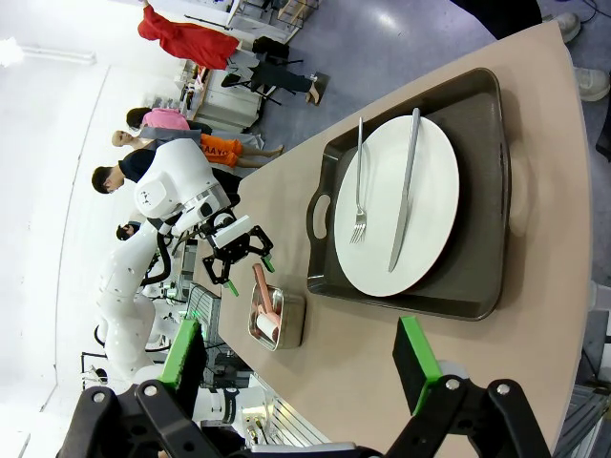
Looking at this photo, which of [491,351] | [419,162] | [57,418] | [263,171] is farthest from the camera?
[57,418]

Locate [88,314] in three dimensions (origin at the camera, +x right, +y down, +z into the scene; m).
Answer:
(-2.876, 1.045, 3.861)

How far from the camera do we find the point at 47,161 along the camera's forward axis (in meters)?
3.655

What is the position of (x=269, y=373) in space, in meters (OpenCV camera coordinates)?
(-0.088, 0.327, 0.773)

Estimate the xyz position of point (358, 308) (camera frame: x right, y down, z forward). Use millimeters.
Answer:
(80, 115, 530)

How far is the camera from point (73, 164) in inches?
151.24

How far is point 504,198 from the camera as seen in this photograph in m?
0.316

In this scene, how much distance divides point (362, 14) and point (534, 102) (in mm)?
2647

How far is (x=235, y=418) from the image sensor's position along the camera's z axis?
1022mm

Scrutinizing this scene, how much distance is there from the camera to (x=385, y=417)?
424mm

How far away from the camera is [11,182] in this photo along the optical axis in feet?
11.156

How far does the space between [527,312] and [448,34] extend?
1.772m

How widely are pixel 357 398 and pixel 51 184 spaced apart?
189.47 inches

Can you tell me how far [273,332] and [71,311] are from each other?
438.1 cm

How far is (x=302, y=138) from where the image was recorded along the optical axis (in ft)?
9.856

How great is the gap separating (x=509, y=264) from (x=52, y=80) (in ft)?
18.196

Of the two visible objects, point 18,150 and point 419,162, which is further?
point 18,150

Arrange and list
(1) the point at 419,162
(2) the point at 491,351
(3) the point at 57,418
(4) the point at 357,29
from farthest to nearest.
(3) the point at 57,418 > (4) the point at 357,29 > (1) the point at 419,162 > (2) the point at 491,351

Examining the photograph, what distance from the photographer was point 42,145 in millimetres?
3612

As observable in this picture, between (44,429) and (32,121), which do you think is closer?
(44,429)

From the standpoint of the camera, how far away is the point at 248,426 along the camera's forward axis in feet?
3.352

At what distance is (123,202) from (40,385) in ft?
9.354
